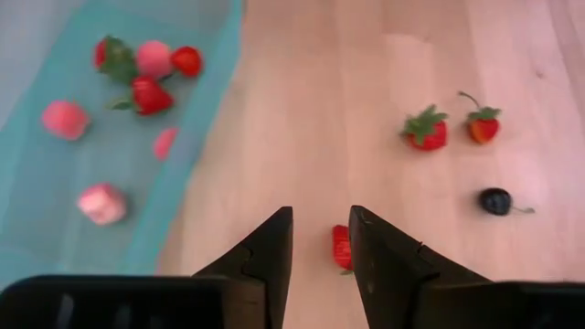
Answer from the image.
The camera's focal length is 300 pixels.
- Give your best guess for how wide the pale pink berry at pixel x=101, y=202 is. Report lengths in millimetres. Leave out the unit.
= 33
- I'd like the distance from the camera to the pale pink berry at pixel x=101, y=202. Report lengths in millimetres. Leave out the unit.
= 222
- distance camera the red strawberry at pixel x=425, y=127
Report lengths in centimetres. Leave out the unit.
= 25.3
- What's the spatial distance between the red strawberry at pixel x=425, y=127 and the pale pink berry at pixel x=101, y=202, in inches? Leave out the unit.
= 10.5
